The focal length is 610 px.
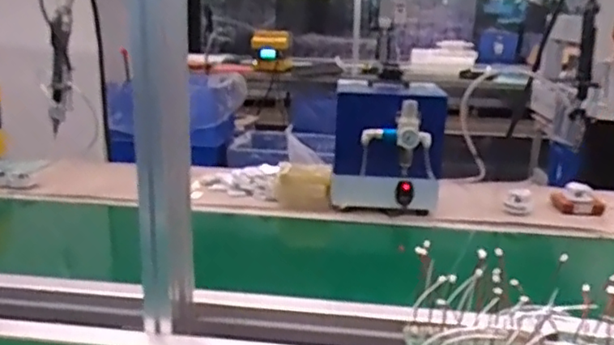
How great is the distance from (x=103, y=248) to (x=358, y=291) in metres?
0.785

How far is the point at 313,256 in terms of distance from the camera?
1.357 metres

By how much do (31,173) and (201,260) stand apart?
1.955 ft

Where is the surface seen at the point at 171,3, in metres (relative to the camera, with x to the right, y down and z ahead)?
(-0.183, -0.228, 0.825)

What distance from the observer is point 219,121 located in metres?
2.687

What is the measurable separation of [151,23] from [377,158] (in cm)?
65.5

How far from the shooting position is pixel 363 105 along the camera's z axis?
133.7cm

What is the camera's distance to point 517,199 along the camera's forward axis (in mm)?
1437

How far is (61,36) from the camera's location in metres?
1.497

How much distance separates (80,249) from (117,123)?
79.5 cm

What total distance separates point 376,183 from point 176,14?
653 mm

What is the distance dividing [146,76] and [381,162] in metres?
0.627

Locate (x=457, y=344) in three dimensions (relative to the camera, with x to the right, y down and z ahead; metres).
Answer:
(0.200, 0.229, 0.812)

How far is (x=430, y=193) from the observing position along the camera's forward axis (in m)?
1.380

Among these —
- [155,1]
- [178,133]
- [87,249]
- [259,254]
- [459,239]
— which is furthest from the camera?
[87,249]

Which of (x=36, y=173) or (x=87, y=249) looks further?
(x=87, y=249)

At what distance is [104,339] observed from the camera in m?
0.900

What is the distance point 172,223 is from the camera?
905mm

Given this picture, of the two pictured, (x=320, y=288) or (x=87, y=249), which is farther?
(x=87, y=249)

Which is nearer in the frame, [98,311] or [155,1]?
[155,1]

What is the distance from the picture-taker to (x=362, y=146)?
1329mm

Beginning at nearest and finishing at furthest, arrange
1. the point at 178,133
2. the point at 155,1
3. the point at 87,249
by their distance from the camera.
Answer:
the point at 155,1 → the point at 178,133 → the point at 87,249

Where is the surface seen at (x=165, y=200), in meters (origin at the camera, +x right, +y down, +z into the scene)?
(-0.203, 0.040, 0.877)
